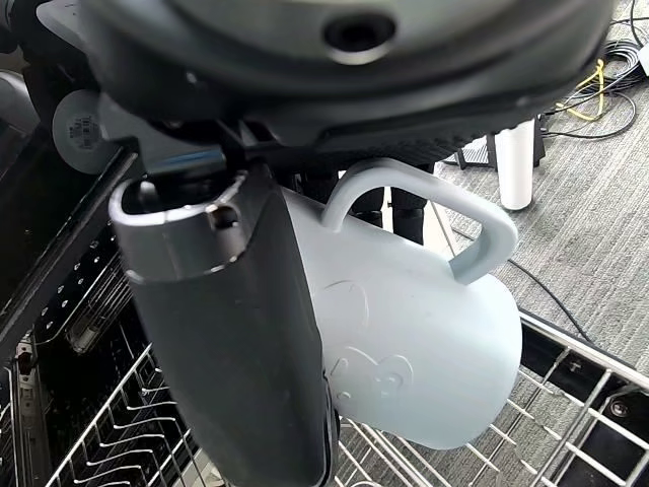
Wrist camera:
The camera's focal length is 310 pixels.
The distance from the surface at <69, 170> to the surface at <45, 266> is 0.065 m.
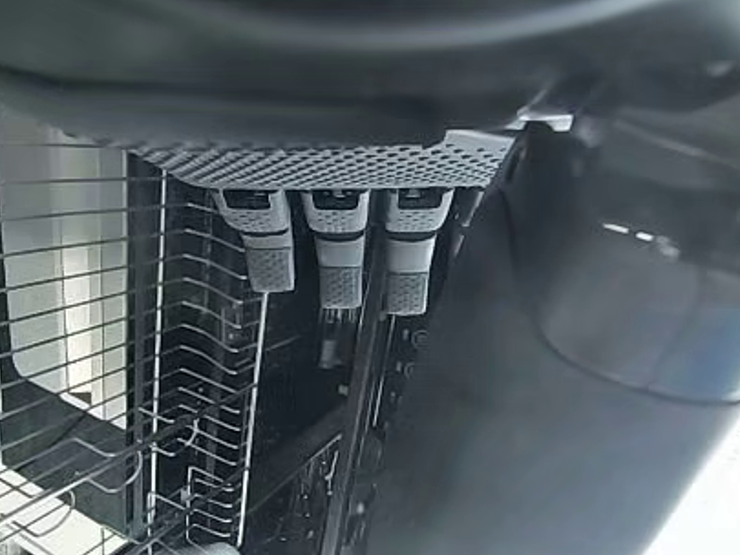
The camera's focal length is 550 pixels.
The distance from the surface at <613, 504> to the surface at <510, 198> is 0.039 m.
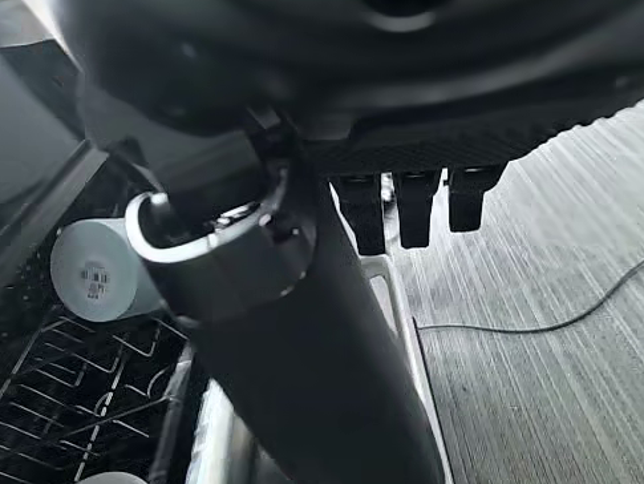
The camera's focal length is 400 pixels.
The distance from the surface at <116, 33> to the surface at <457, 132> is 0.046 m.
